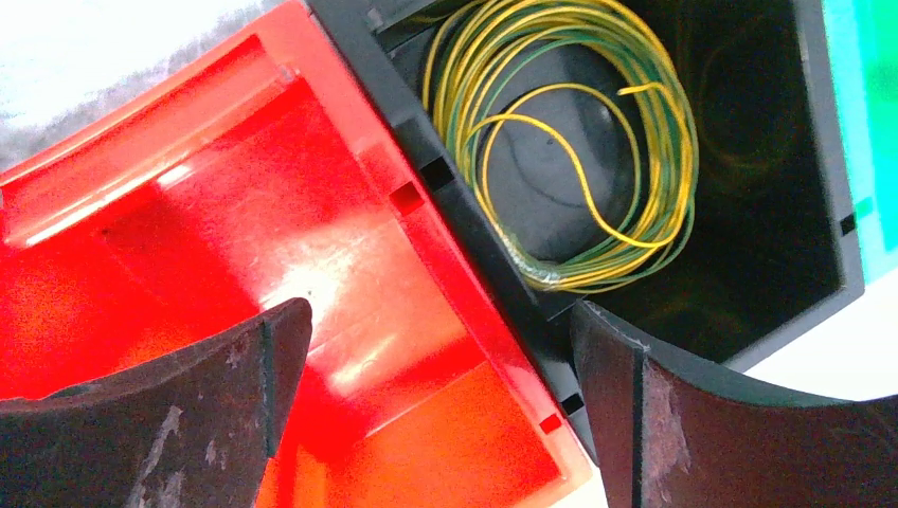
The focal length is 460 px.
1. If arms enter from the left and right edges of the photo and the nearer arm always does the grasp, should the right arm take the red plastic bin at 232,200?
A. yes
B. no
B
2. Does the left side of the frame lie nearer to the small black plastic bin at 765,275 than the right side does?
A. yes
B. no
B
